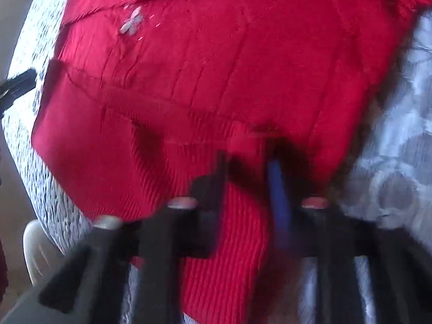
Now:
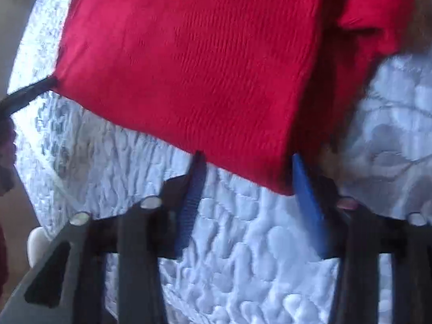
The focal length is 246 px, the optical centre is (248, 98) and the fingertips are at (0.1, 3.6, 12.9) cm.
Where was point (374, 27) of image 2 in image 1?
out of view
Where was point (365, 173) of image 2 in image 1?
[419, 130]
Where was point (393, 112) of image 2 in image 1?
out of view
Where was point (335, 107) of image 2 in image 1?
[379, 58]
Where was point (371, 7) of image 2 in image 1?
out of view
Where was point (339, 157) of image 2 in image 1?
[388, 114]
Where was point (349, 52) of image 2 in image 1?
[388, 4]
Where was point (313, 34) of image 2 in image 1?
out of view
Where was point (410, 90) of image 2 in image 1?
out of view
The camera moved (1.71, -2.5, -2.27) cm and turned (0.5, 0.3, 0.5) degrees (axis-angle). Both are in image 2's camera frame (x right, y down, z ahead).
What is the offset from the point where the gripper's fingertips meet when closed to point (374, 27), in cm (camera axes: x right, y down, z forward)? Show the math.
In image 1: out of view, so can't triangulate
Depth: about 11.3 cm
Right of the camera: about 6.6 cm
Down from the camera: about -3.7 cm
Offset = (right, down, depth) - fingertips = (6.6, -3.7, 11.3) - (0.1, 3.6, 12.9) = (6.5, -7.3, -1.6) cm
Between the fingers? no
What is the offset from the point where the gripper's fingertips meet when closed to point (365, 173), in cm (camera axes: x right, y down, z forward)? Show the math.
In image 1: (419, 130)
Lens distortion: too large to triangulate
Depth: about 11.7 cm
Right of the camera: about 6.3 cm
Down from the camera: about 4.1 cm
Offset = (right, down, depth) - fingertips = (6.3, 4.1, 11.7) - (0.1, 3.6, 12.9) = (6.2, 0.5, -1.2) cm
Between the fingers? no
